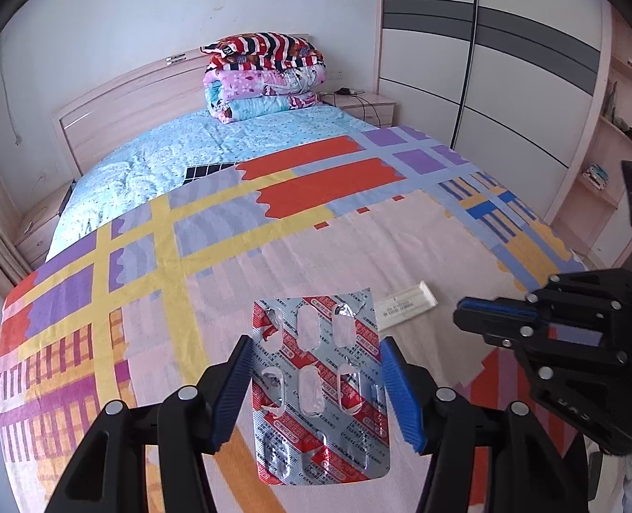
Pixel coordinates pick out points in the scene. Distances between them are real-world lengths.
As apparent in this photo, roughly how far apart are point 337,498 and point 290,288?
0.531 ft

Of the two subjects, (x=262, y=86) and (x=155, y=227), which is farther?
(x=262, y=86)

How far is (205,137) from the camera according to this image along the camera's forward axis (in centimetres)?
111.0

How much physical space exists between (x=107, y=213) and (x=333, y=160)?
0.91m

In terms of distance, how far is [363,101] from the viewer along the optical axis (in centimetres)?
166.7

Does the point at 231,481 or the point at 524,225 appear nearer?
the point at 231,481

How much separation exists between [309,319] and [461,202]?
0.895ft

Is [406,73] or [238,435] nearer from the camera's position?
[238,435]

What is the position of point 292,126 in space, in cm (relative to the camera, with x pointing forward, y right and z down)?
(116.5, -11.1, -62.7)

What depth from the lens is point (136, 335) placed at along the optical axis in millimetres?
181

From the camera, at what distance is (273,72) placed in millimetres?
1159

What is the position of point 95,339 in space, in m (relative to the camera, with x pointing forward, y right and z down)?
(0.174, -0.205, 0.071)

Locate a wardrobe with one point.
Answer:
(505, 67)

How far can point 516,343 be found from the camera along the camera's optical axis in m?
0.10

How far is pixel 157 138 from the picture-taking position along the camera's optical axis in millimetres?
1240

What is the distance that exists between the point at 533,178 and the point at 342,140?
151.7cm

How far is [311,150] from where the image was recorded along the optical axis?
0.37m

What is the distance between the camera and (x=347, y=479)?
8.0 centimetres

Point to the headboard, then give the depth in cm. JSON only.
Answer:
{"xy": [128, 106], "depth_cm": 114.6}
